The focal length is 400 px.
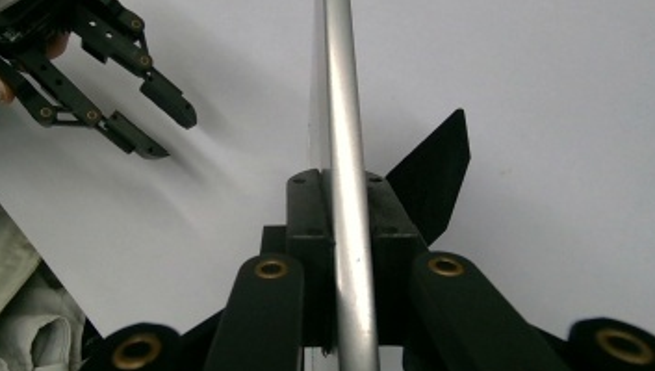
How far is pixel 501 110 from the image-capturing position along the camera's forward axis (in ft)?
0.97

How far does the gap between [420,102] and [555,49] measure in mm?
112

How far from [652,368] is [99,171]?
12.72 inches

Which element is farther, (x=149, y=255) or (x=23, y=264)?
(x=23, y=264)

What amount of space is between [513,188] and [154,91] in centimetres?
23.6

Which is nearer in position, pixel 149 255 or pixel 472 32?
pixel 149 255

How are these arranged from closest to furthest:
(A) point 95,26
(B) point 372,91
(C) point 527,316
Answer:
(A) point 95,26
(C) point 527,316
(B) point 372,91

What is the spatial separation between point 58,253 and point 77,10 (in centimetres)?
16.6

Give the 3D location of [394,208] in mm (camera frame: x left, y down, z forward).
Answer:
(-14, 5, 89)

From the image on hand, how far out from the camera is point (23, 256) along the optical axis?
0.33m

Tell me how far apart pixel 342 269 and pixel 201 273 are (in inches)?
8.34

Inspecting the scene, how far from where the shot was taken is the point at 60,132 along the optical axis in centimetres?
30.9

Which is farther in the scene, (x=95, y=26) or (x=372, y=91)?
(x=372, y=91)

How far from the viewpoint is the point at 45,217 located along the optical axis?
283 mm

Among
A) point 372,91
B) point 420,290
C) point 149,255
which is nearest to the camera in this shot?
point 420,290

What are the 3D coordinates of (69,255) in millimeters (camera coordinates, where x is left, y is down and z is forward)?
(181, 49, 272)

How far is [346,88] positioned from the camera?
8.7 cm

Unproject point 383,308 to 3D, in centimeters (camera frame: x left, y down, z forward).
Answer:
(-1.1, 2.4, 8.0)

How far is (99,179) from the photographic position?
29.2 cm

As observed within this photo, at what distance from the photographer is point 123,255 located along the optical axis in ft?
0.89

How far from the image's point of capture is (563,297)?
0.25 meters

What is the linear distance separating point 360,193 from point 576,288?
228mm

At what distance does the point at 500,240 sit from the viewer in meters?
0.26
